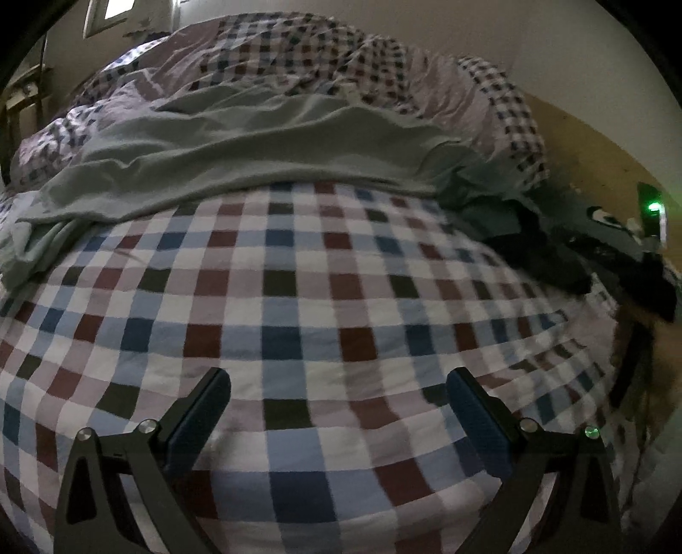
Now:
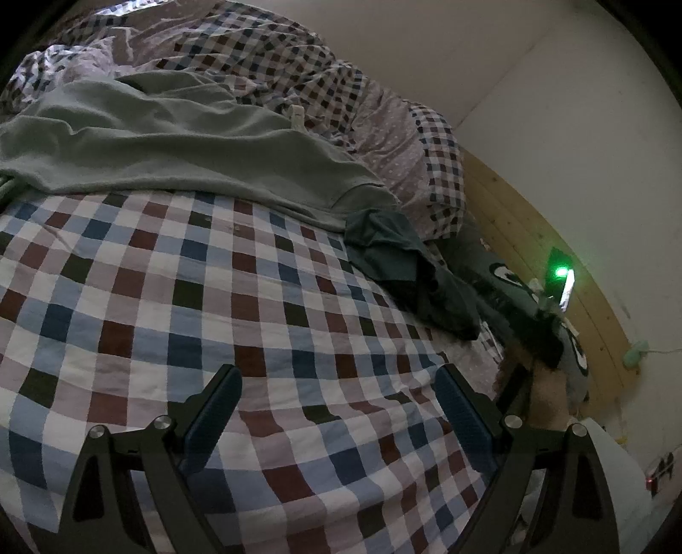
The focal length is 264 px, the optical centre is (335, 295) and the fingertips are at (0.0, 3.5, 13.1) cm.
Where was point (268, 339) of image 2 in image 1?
[376, 317]
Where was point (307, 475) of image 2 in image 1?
[426, 470]
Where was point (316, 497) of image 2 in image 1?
[435, 496]
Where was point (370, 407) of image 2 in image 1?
[495, 380]
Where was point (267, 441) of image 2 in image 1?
[380, 433]
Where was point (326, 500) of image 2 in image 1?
[446, 498]
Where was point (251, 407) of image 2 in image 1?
[361, 395]
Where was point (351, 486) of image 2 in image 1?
[475, 477]
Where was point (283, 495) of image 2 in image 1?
[397, 496]
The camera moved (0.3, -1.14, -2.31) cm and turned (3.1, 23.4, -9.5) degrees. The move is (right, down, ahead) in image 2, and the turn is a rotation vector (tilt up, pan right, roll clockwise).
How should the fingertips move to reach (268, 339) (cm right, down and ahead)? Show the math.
Match in image 1: (376, 317)
Lens distortion: small
Corrected for the turn = (376, 317) rotated by (-3.1, -23.4, 9.5) degrees = (261, 330)
Disparity in y = 330 − 339 = -9 px, too small to triangulate
Depth ≈ 20.6 cm
Right of the camera ≈ -5.4 cm
Down from the camera ≈ 3.5 cm
From the fingertips = (right, down, depth) − fingertips = (-5.4, 3.5, 20.6) − (0.0, 3.5, 13.1) = (-5.4, 0.0, 7.5) cm
Between the fingers? no
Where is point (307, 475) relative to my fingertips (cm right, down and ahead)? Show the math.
Match in image 1: (426, 470)
Lens distortion: too large to triangulate
Depth ≈ 13.3 cm
Right of the camera ≈ -1.7 cm
Down from the camera ≈ 11.0 cm
From the fingertips = (right, down, depth) − fingertips = (-1.7, 11.0, 13.3) − (0.0, 3.5, 13.1) = (-1.7, 7.5, 0.2) cm
Between the fingers? no
